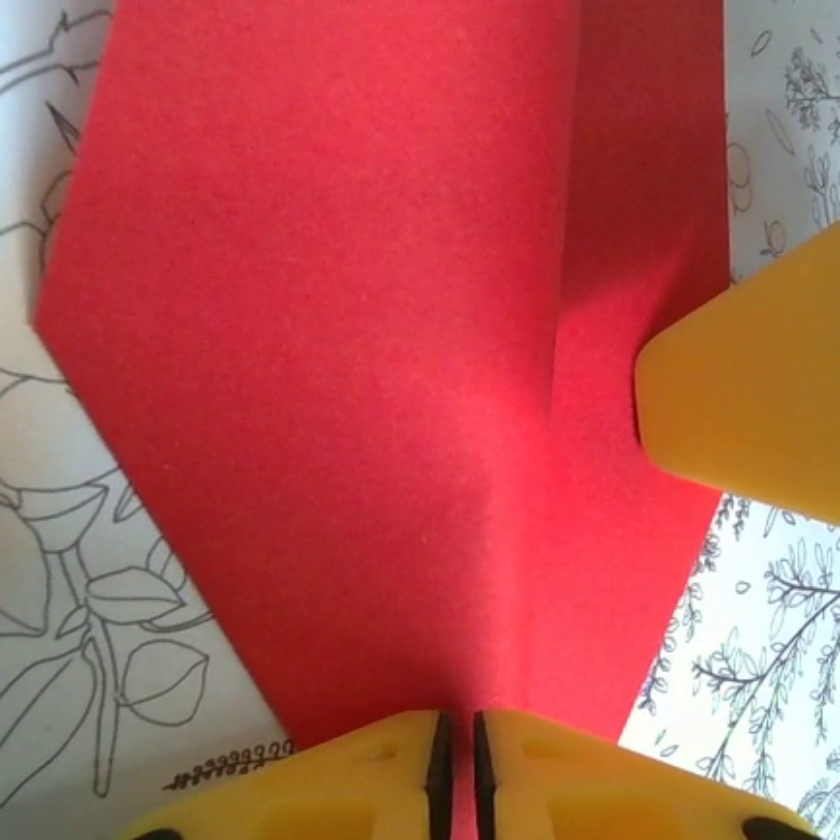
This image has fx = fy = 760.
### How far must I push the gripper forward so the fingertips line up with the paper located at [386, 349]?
14 millimeters.

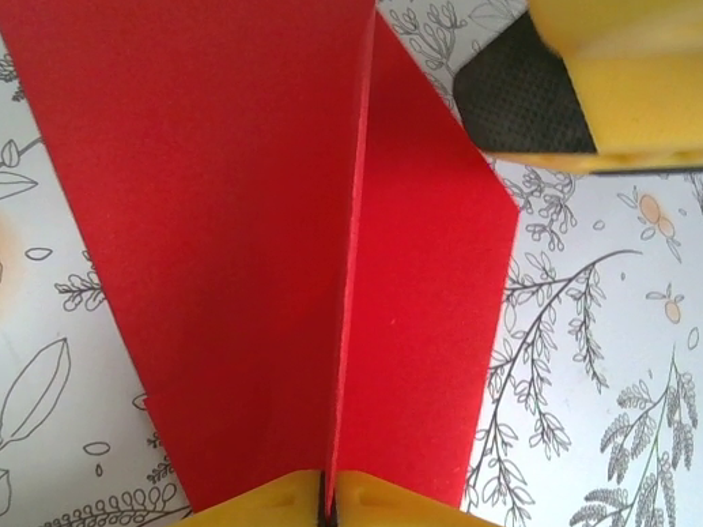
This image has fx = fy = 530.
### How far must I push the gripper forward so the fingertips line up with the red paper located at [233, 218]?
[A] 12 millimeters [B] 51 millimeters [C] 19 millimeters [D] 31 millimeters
B

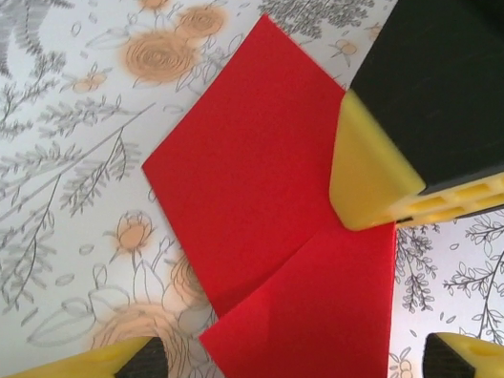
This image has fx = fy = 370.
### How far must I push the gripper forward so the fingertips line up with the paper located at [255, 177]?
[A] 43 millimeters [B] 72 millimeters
B

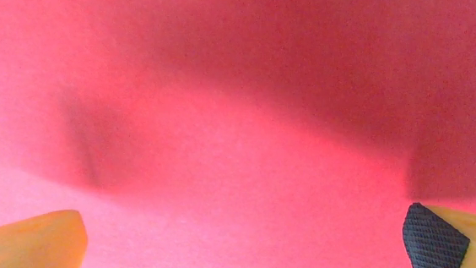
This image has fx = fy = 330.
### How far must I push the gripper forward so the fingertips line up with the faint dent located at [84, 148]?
15 millimeters.

